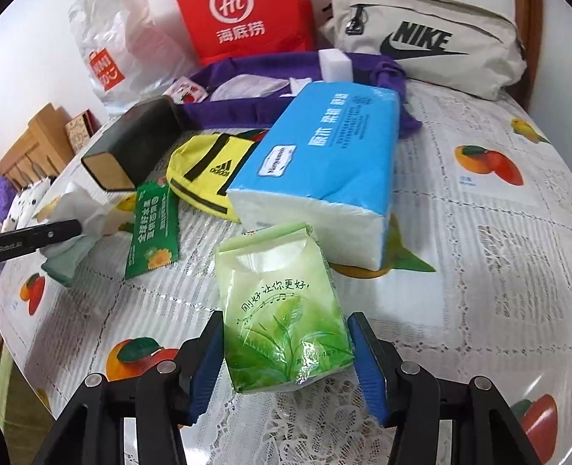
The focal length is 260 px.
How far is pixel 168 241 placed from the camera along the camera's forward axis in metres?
0.196

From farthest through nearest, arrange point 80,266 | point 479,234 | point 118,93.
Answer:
point 118,93 → point 80,266 → point 479,234

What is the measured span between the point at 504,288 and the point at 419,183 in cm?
10.8

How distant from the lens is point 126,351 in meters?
0.145

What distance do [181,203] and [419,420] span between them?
0.236 metres

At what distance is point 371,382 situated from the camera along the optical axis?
75 millimetres

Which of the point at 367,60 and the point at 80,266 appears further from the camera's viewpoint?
the point at 367,60

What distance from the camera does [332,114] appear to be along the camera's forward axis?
164 millimetres

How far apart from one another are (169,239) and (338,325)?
0.507ft

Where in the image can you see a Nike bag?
(430,45)

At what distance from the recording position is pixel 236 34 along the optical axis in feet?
1.223

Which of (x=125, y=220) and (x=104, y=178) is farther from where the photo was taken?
(x=104, y=178)

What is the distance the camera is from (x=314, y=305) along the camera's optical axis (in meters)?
0.106

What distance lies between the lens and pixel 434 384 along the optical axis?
0.197 feet

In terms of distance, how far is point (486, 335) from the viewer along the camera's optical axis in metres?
0.111

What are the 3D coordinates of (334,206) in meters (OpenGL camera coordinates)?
(0.023, 0.012, -0.122)

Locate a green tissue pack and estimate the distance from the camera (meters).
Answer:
(283, 310), 0.106 meters

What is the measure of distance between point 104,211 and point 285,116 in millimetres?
191

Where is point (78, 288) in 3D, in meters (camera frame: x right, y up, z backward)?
(-0.204, -0.050, -0.189)

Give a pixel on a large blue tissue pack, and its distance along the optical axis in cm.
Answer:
[325,163], 13.5 cm
